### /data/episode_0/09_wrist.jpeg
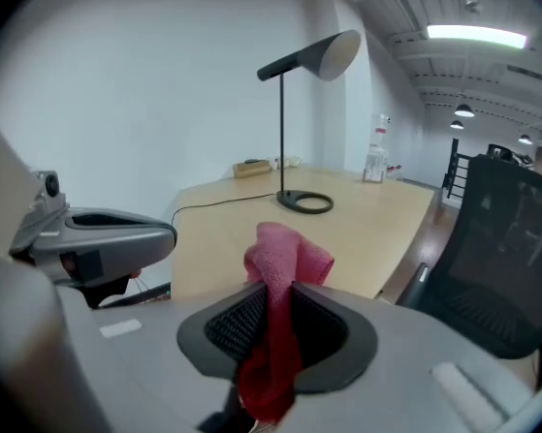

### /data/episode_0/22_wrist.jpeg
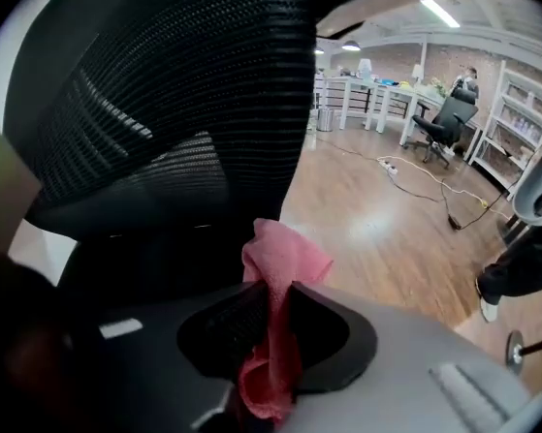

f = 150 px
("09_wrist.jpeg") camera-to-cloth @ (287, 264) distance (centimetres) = 10.9
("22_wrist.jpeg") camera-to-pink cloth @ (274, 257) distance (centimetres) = 11.4
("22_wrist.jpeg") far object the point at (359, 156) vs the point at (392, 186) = point at (359, 156)
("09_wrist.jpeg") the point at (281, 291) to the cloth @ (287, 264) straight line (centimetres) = 2.0
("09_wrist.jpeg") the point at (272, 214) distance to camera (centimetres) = 43.4
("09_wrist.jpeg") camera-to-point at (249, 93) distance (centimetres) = 82.2
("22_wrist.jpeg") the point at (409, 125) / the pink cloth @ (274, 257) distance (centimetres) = 245.5
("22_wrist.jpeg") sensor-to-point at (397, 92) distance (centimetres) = 121.7
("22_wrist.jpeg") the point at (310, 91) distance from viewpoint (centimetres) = 4.4
